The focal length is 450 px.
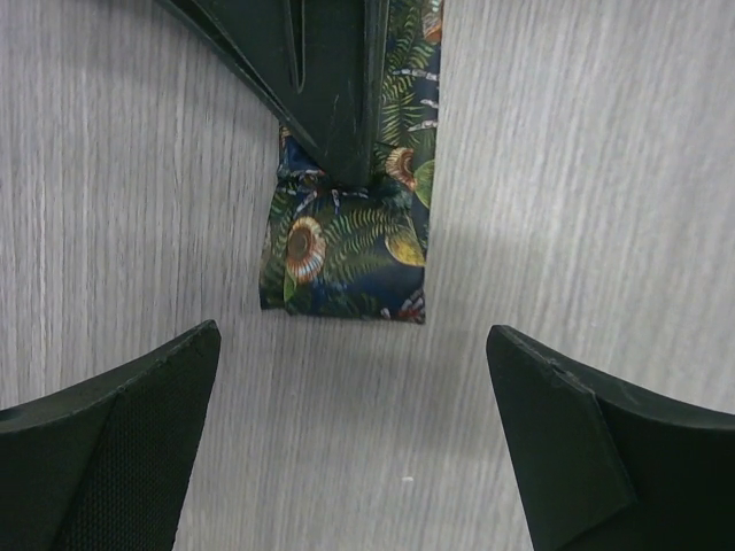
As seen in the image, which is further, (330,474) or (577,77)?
(330,474)

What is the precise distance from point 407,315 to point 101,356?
129 mm

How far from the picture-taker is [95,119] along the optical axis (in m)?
0.164

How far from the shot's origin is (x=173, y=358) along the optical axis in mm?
113

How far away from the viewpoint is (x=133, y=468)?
0.303ft

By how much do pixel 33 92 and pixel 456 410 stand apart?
0.199m

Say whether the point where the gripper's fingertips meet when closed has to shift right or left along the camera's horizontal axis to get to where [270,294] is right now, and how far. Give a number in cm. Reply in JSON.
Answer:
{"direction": "left", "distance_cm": 2.8}

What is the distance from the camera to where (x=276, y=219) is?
0.144 m

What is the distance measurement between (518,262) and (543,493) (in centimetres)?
8.4

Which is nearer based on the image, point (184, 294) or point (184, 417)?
point (184, 417)

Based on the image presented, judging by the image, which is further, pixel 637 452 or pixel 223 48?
pixel 223 48

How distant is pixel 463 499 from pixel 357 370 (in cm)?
7.1

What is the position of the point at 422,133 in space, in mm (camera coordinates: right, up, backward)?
(19, 50, -157)

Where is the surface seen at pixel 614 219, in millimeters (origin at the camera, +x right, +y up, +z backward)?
(90, 21, -164)

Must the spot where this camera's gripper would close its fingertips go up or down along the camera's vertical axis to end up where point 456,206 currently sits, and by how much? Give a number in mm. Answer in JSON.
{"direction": "up", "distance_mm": 45}

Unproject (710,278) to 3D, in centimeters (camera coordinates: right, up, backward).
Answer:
(12.7, 0.0, -16.6)

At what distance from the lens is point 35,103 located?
164mm

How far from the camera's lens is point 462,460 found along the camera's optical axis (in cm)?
18.2

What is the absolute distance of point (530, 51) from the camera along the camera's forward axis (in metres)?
0.155

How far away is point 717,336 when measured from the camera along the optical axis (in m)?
0.169

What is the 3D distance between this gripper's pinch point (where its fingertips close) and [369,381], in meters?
0.036

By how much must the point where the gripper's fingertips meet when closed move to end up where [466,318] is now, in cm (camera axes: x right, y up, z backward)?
(4.1, 0.3, -2.3)

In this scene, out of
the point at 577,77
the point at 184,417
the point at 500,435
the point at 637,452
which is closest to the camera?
the point at 637,452

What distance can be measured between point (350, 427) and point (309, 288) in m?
0.072

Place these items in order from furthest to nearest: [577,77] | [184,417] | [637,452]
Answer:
[577,77], [184,417], [637,452]

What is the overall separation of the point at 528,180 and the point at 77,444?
152mm

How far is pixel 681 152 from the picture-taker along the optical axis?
0.159m
